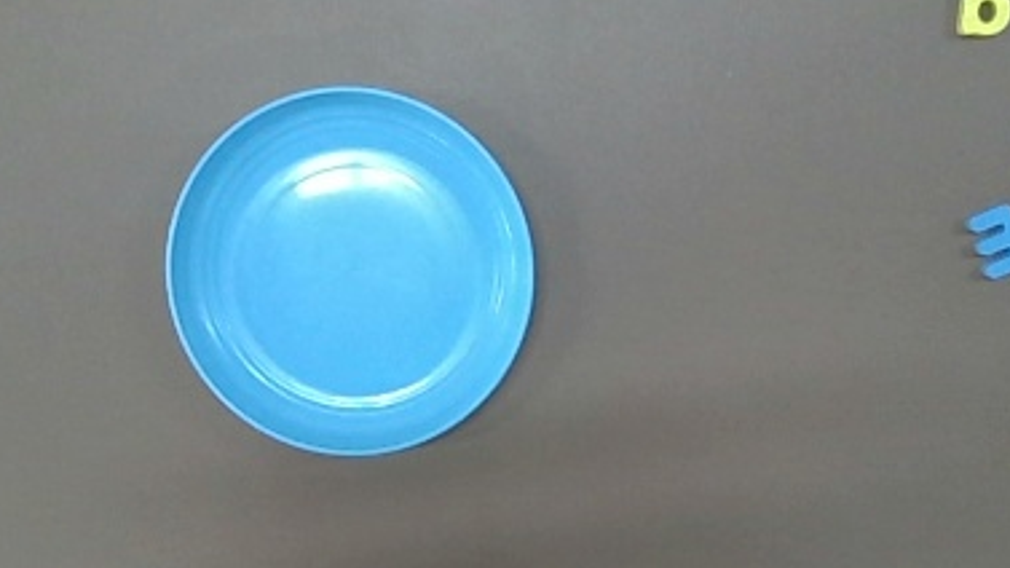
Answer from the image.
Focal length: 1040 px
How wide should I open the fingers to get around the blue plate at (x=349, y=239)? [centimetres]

The span of the blue plate at (x=349, y=239) from edge to edge is 19.5 cm.

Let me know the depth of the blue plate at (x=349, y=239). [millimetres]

The blue plate at (x=349, y=239) is at a depth of 570 mm.

